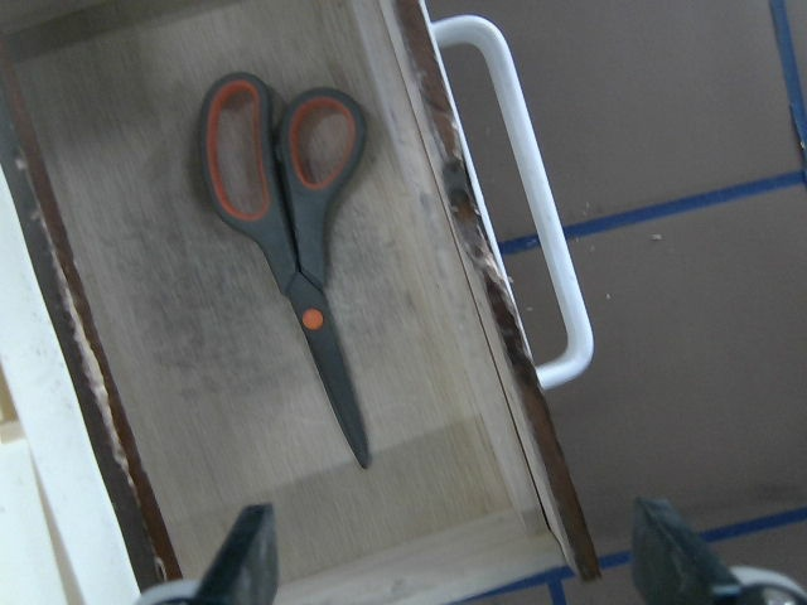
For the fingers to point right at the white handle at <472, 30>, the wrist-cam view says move up.
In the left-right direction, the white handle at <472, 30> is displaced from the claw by 1.5 cm to the right.
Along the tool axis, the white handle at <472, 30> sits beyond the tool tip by 10.2 cm.
